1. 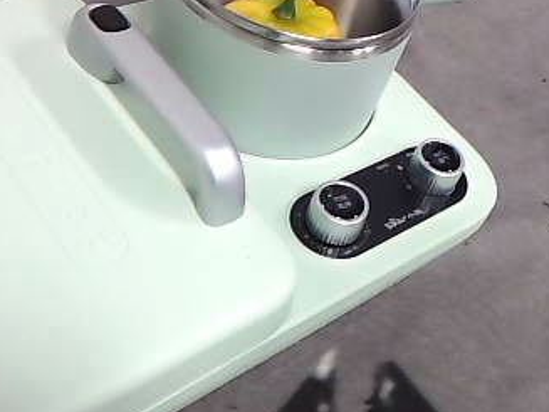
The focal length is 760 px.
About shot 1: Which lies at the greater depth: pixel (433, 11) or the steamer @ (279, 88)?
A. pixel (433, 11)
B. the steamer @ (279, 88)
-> A
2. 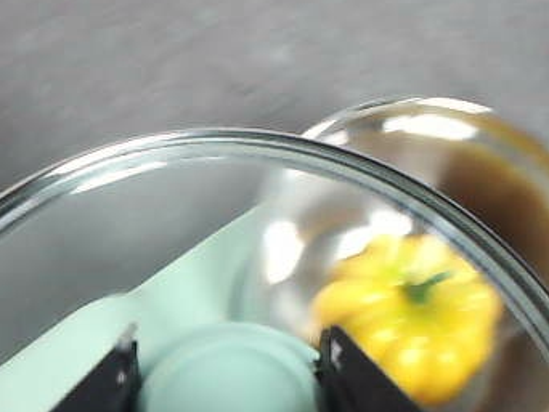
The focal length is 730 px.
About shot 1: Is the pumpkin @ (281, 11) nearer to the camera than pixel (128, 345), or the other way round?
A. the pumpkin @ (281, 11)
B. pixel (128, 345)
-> B
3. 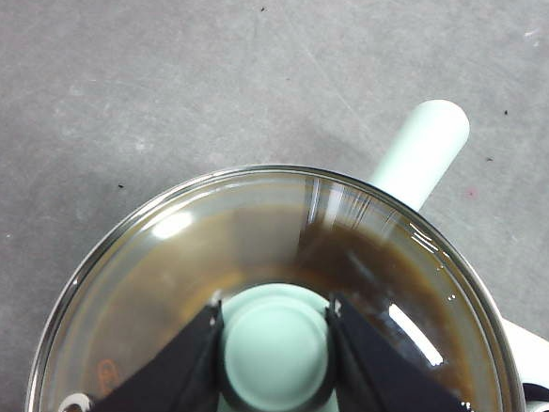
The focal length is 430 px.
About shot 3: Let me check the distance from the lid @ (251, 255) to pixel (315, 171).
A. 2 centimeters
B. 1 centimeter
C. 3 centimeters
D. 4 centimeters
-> D
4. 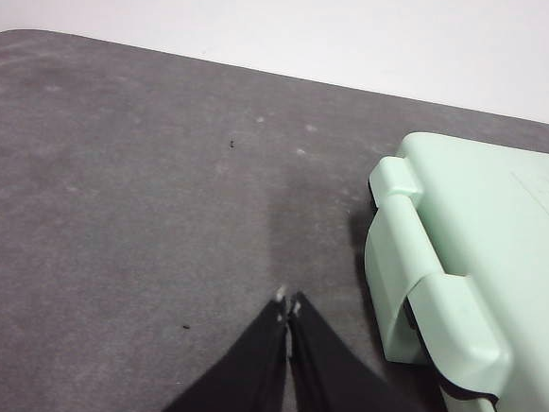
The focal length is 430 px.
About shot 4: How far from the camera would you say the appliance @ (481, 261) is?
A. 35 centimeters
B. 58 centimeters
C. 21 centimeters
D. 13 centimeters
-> C
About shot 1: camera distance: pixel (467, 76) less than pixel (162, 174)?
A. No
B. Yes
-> A
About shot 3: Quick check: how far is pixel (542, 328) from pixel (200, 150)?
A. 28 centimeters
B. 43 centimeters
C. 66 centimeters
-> A
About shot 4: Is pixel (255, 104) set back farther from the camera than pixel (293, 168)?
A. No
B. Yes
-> B
